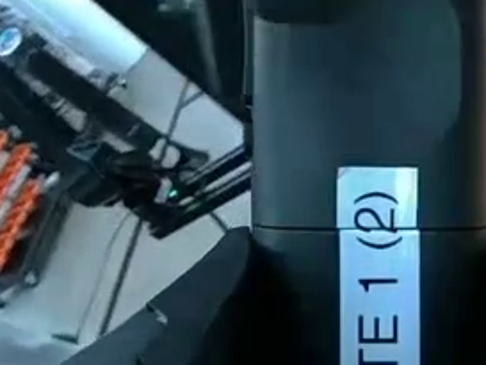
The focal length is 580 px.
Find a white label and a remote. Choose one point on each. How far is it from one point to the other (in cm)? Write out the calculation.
White label: at (374, 355), depth ≈ 8.8 cm
Remote: at (371, 105), depth ≈ 9.1 cm
Gap across the image ≈ 3.8 cm
Depth gap = 9.1 - 8.8 = 0.3 cm
Straight-line distance = √(gap across the image² + depth gap²) = √(3.8² + 0.3²) = 3.8 cm
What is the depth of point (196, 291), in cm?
7.8
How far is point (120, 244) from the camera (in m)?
2.99
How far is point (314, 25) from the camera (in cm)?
9.0
